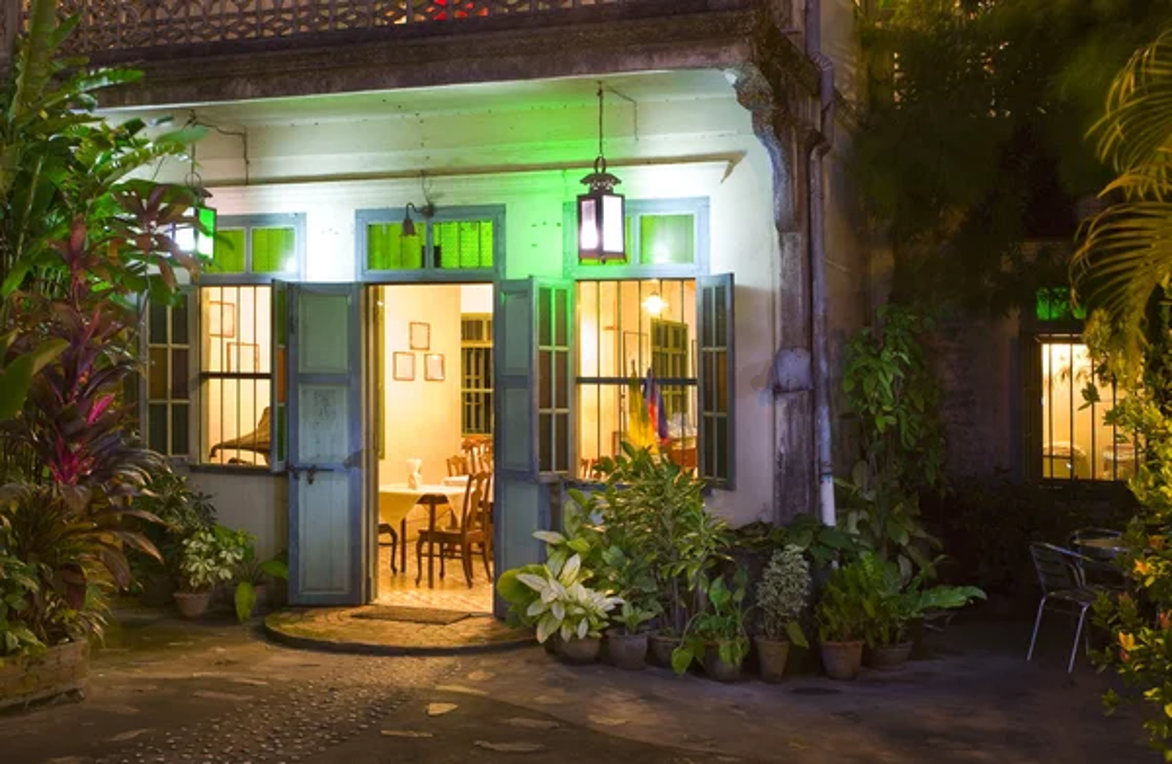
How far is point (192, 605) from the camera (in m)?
11.08
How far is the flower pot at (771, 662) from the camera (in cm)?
910.9
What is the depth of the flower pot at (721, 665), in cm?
913.7
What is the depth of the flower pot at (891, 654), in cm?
948.4
